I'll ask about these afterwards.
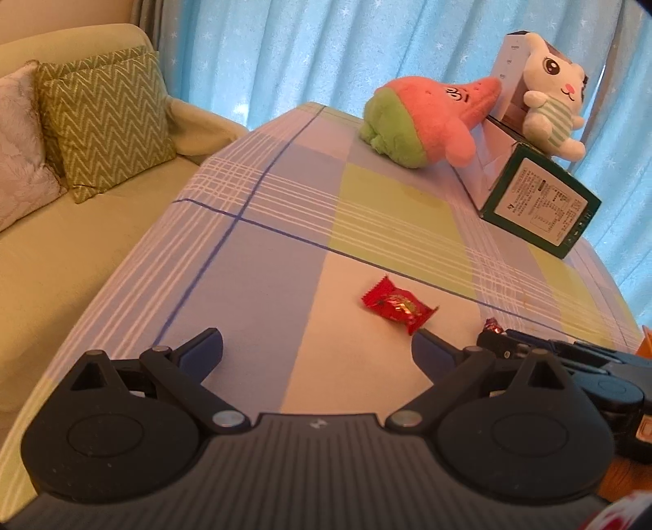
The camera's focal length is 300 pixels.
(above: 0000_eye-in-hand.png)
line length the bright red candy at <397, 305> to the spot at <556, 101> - 386mm
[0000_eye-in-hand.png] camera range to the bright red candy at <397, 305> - 203mm
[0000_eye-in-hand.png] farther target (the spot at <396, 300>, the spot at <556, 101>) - the spot at <556, 101>
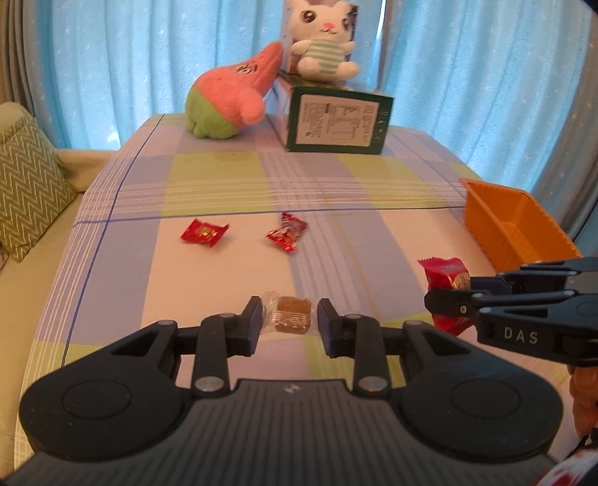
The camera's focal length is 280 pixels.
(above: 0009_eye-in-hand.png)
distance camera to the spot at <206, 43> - 655mm
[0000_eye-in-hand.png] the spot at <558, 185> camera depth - 326mm
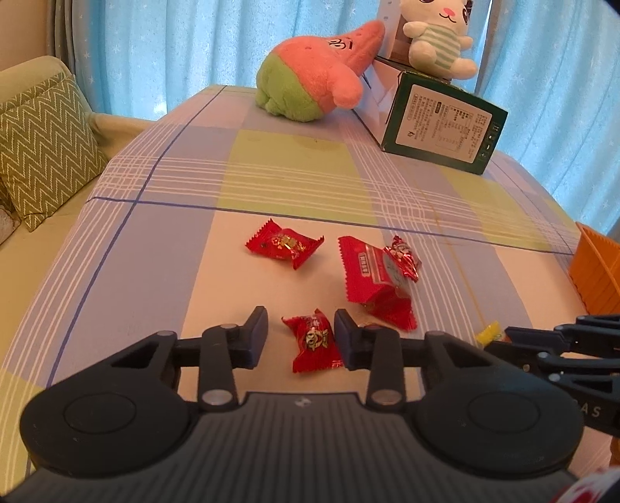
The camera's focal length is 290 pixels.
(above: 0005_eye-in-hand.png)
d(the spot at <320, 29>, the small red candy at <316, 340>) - 767mm
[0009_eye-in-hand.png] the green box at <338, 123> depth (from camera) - 481mm
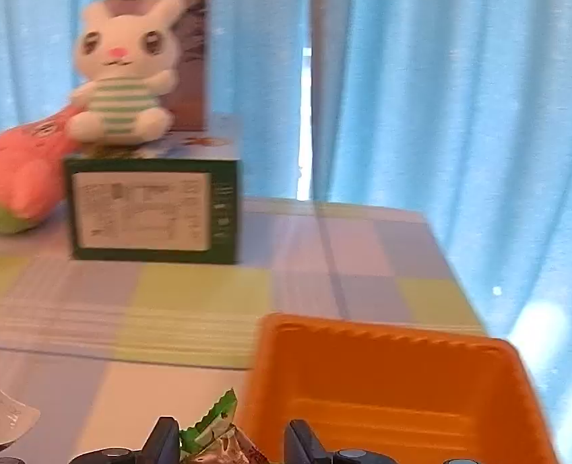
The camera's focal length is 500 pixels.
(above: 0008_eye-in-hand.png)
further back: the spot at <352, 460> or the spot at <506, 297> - the spot at <506, 297>
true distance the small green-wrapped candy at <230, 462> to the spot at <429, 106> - 753mm
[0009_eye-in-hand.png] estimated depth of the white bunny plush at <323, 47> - 409mm
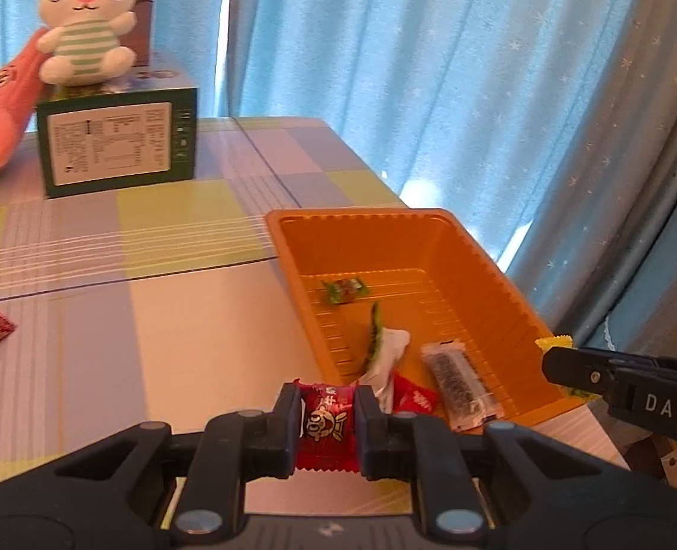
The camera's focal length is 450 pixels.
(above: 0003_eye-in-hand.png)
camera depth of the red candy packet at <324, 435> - 130mm
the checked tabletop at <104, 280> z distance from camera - 395mm
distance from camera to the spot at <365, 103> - 877mm
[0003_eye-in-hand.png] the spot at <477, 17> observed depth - 775mm
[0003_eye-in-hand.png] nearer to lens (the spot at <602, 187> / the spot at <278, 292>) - the spot at <278, 292>
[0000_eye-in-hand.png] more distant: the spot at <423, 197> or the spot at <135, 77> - the spot at <135, 77>
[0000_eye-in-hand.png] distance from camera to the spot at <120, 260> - 567mm
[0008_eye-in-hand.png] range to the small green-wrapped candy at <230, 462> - 128mm
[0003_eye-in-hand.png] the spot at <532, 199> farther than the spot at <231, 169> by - 436mm
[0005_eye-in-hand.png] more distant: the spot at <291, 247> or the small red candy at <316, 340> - the spot at <291, 247>
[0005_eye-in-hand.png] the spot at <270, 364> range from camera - 154mm
